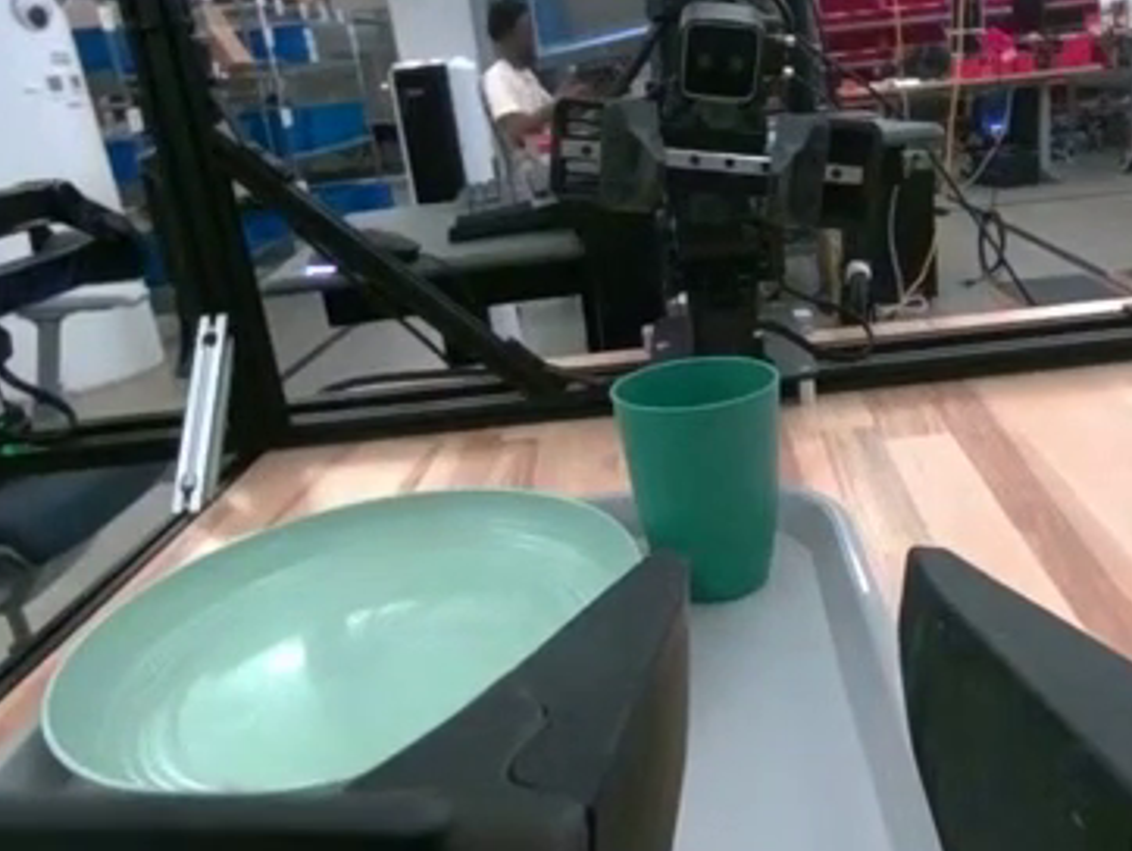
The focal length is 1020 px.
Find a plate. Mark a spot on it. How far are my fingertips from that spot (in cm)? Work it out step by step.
Where the fingertips would meet: at (800, 598), depth ≈ 10.9 cm
Plate: at (301, 652), depth ≈ 47.6 cm
Ahead = object depth - fingertip depth = 47.6 - 10.9 = 36.7 cm
Right of the fingertips ≈ -20.0 cm
Down from the fingertips ≈ 8.8 cm
Total distance = sqrt(ahead^2 + right^2 + down^2) = sqrt(36.7^2 + (-20.0)^2 + 8.8^2) = 42.7 cm
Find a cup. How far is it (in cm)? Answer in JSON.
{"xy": [692, 427], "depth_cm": 43.8}
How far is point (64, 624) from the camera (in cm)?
53.4
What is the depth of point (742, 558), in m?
0.472
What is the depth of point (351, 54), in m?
4.691
